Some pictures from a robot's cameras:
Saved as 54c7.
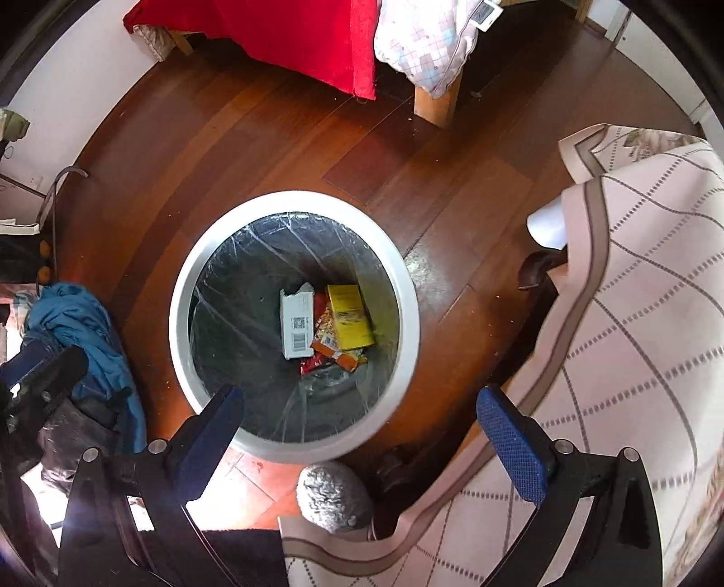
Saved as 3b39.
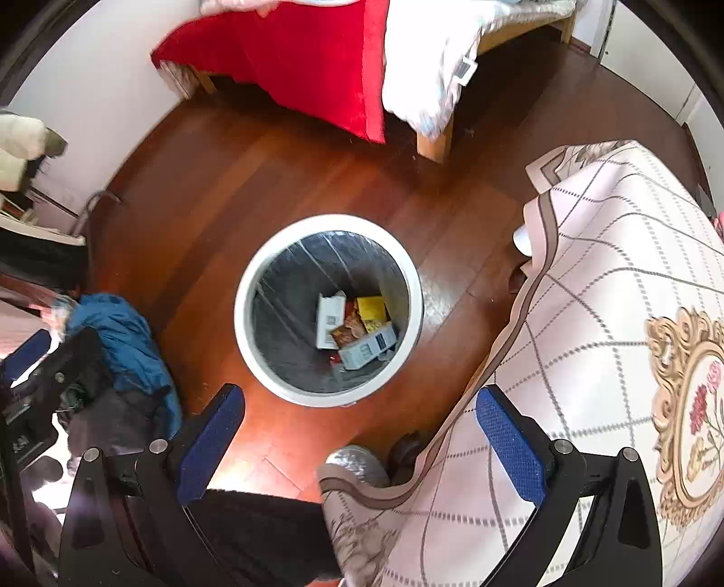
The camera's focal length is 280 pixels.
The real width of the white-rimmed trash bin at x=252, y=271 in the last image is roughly twenty-five centimetres.
